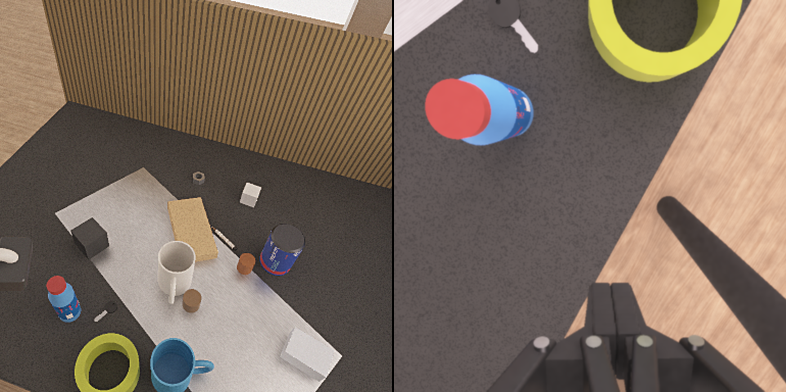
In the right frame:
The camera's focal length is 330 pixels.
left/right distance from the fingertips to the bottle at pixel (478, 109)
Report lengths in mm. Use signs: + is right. -64
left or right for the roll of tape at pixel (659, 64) right
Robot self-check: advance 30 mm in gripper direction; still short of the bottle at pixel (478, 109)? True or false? true
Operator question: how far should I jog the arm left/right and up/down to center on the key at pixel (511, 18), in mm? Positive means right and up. -69, +133
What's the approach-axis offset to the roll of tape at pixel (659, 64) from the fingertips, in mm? 146
